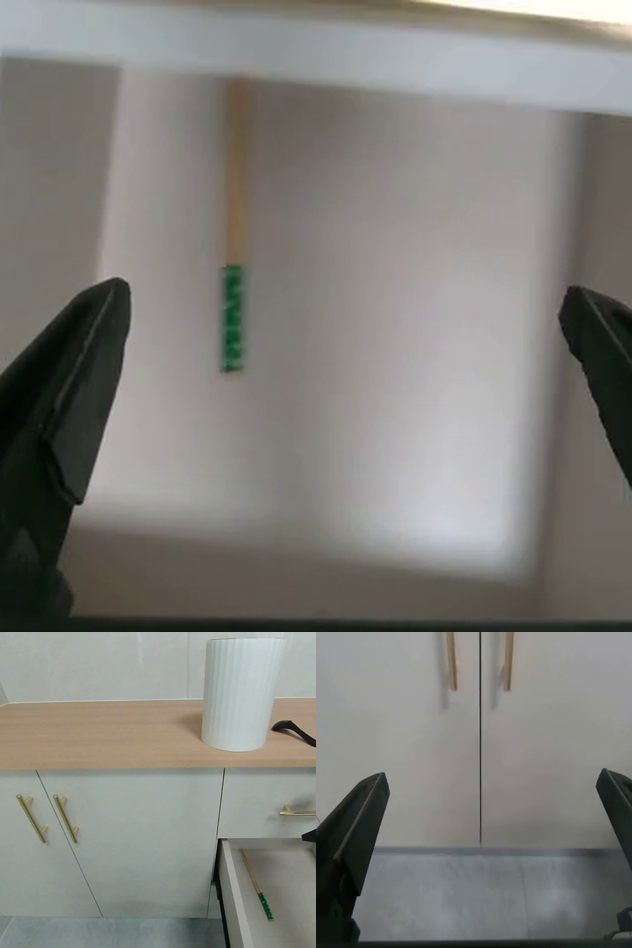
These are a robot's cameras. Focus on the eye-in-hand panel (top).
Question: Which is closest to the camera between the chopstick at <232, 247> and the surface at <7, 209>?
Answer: The surface at <7, 209>

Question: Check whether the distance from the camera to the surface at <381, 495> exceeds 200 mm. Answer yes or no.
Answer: Yes

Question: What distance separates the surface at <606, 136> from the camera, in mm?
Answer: 342 mm

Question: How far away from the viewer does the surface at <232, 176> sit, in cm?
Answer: 38.1 cm

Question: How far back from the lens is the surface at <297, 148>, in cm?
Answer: 38.0 cm

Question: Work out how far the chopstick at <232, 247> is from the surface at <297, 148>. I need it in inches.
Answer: 3.1 in

